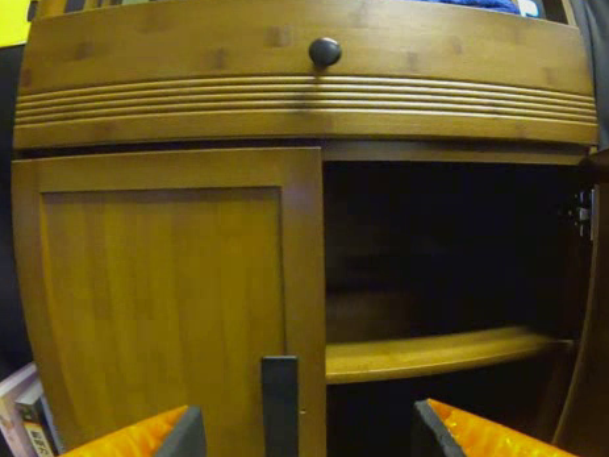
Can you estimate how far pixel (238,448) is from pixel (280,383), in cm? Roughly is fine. 13 centimeters.
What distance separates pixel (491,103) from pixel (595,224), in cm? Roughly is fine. 17 centimeters.
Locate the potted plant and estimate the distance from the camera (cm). Not in the image.
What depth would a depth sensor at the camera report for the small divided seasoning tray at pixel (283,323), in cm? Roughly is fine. No small divided seasoning tray visible.
